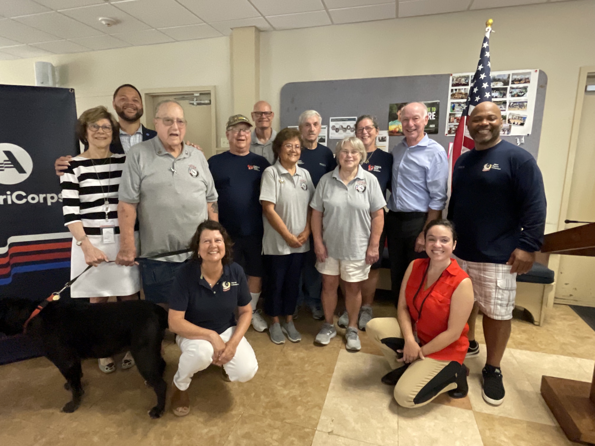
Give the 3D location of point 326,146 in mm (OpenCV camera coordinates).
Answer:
(282, -750, 3229)

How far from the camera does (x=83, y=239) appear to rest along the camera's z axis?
1.84 meters

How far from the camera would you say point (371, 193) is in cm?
216

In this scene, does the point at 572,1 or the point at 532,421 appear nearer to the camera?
the point at 532,421

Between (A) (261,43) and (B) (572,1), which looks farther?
(A) (261,43)

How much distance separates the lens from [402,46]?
10.8ft

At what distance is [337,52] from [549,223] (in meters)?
2.71

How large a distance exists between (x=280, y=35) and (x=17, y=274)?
10.7 feet

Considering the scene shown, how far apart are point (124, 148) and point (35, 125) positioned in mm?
498

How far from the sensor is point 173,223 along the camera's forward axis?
1857mm

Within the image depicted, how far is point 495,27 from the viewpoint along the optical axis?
3059mm

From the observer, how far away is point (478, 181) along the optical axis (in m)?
1.84

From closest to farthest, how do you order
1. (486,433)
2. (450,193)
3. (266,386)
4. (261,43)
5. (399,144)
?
(486,433) → (266,386) → (399,144) → (450,193) → (261,43)

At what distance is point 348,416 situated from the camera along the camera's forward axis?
168 cm

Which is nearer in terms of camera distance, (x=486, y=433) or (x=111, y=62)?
(x=486, y=433)

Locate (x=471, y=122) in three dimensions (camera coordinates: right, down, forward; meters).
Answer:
(0.99, -0.57, 1.86)

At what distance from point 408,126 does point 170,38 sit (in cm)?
318

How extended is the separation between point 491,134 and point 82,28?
4.23m

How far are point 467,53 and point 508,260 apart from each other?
7.67 ft

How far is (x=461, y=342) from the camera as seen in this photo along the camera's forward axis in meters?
1.77

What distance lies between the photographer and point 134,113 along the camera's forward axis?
2240mm

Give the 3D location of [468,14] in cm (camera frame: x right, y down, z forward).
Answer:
(161, -197, 309)

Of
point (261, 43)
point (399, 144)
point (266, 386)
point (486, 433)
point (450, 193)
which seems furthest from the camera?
point (261, 43)
